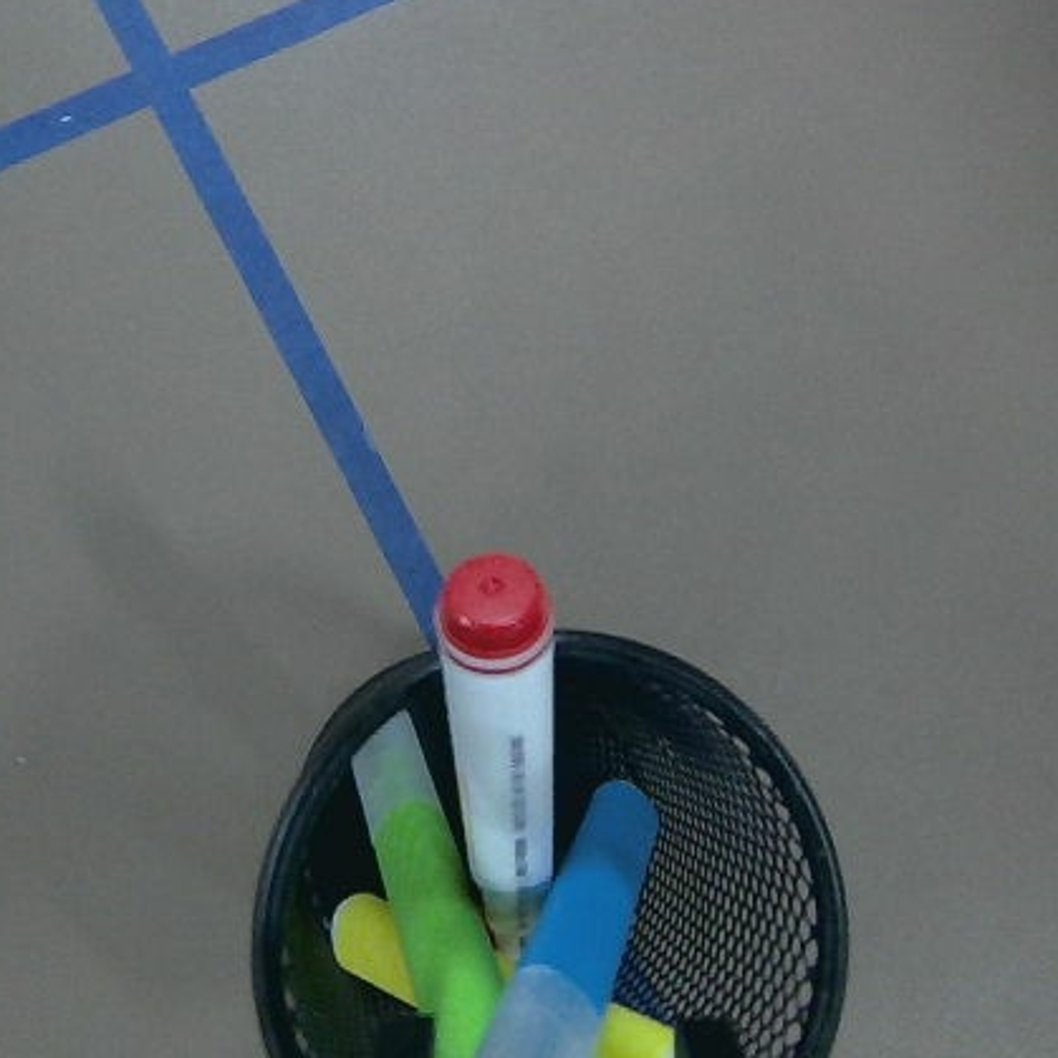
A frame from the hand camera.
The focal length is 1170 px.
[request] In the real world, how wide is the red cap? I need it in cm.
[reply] 1.4 cm
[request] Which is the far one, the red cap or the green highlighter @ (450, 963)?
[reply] The green highlighter
